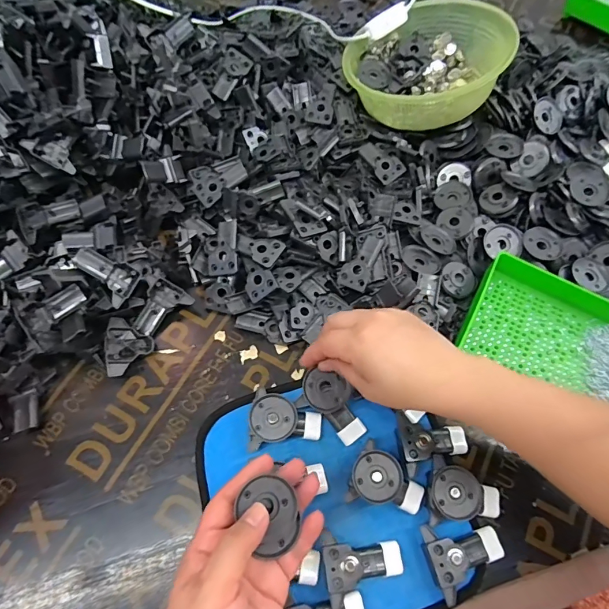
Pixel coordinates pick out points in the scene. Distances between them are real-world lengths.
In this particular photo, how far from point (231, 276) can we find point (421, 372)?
233 mm

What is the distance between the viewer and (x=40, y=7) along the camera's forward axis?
17.83 inches

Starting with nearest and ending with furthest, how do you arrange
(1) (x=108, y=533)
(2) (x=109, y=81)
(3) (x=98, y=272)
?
(1) (x=108, y=533)
(3) (x=98, y=272)
(2) (x=109, y=81)

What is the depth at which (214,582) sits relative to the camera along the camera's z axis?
21.4 centimetres

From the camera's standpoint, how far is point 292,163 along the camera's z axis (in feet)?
1.615

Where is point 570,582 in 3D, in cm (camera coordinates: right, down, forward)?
(22.8, 23.8, 33.3)

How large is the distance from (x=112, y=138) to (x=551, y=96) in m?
0.523

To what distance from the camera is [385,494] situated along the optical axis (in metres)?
0.335

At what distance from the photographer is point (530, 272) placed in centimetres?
43.6

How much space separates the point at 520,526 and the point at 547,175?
38.7cm

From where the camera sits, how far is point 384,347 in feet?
0.964

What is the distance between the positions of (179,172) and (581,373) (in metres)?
0.480

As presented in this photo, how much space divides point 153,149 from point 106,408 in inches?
11.42

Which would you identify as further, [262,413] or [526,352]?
[526,352]

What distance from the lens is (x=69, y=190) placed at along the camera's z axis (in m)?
0.487

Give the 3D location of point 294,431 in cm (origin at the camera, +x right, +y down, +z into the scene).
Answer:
(-0.9, 11.6, 36.7)

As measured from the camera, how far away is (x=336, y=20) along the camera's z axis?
66.4 centimetres

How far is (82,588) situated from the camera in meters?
0.324

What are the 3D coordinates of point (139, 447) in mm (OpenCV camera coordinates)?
(-153, 134, 375)

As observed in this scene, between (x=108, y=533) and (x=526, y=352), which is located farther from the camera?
(x=526, y=352)

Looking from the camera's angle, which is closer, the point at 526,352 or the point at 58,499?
the point at 58,499

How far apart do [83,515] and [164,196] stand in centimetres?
33.0

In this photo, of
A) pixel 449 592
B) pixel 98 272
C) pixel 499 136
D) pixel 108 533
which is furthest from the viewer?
pixel 499 136
